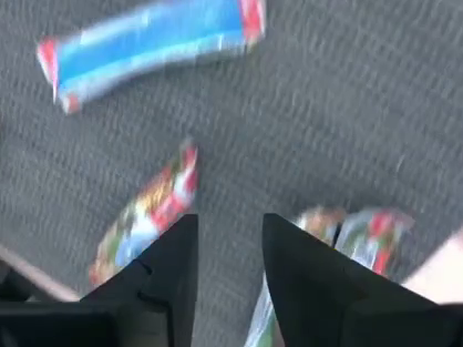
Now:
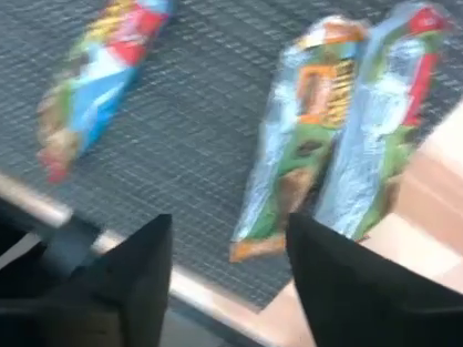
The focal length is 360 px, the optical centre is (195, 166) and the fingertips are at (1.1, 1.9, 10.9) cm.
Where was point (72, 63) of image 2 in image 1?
[123, 223]
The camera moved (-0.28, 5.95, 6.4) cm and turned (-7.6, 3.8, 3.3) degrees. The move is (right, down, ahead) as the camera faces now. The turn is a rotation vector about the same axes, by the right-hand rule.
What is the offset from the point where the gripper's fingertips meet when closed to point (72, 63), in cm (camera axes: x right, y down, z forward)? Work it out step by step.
In image 1: (123, 223)
Lens distortion: small
Corrected for the turn = (123, 223) rotated by (7.6, -3.8, -3.3) degrees = (101, 180)
Parallax in y = 180 − 63 = 117 px
Pixels from centre = 180 − 166 = 14 px
Depth = (focal length × move down − pixels from centre × move ahead) / parallax = (360 × 5.95 − 14 × 6.4) / 117 = (2142 − 89.6) / 117 = 2052.4 / 117 = 17.5 cm
Right of the camera = (x − centre x) × depth / focal length = (72 − 195) × 17.5 / 360 = -6.0 cm
Down from the camera = (y − centre y) × depth / focal length = (63 − 166) × 17.5 / 360 = -5.0 cm
Offset = (right, down, depth) − fingertips = (-6.0, -5.0, 17.5) − (1.1, 1.9, 10.9) = (-7.1, -6.9, 6.6) cm
Would closing now pinch that exact spot? no
